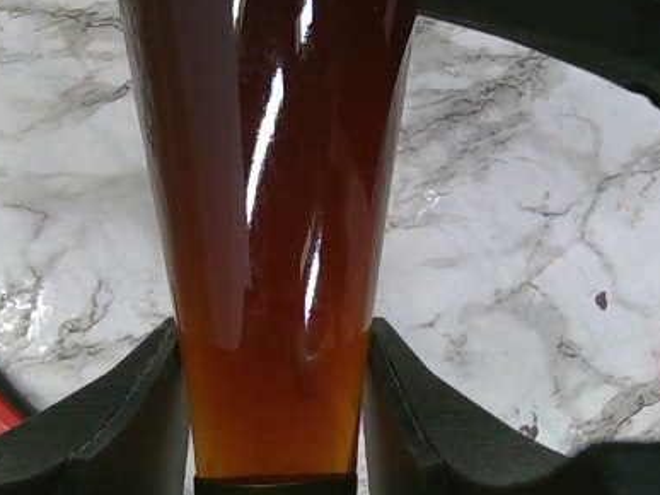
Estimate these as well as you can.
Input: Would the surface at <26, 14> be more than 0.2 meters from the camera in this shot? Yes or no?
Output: yes
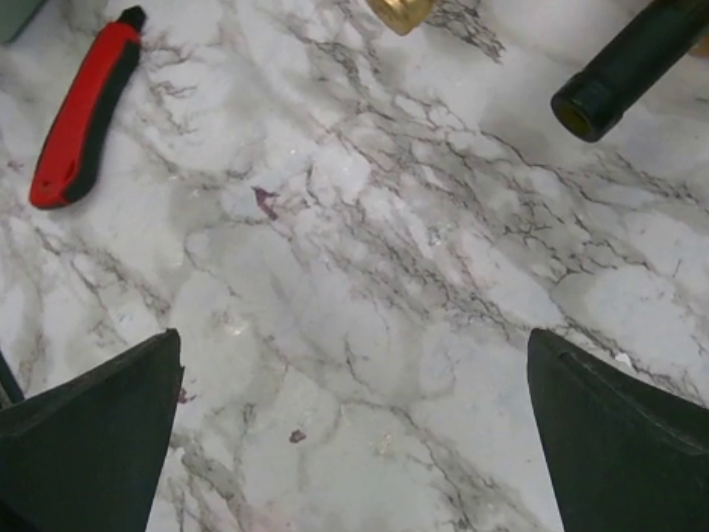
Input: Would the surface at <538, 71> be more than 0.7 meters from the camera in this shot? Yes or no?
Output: no
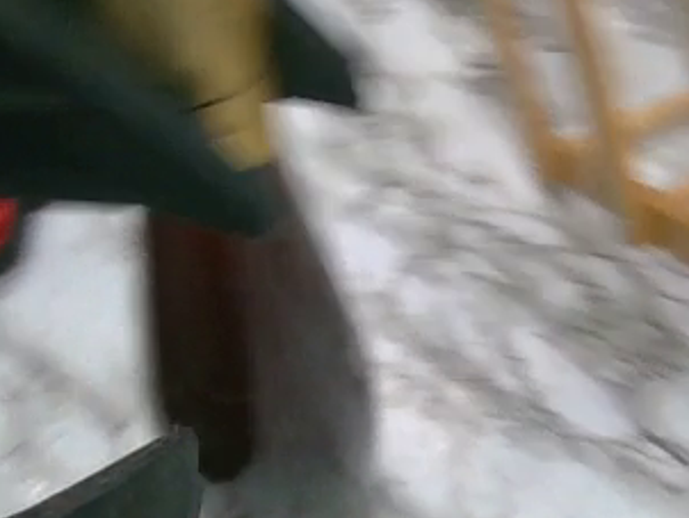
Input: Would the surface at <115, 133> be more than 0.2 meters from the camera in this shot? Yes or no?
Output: no
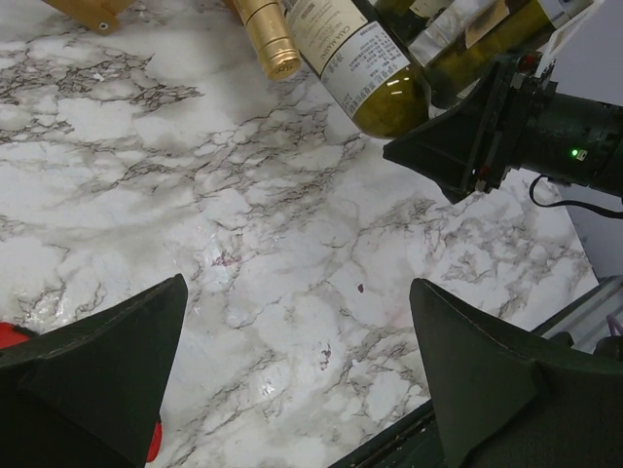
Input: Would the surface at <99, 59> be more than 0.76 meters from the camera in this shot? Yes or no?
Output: no
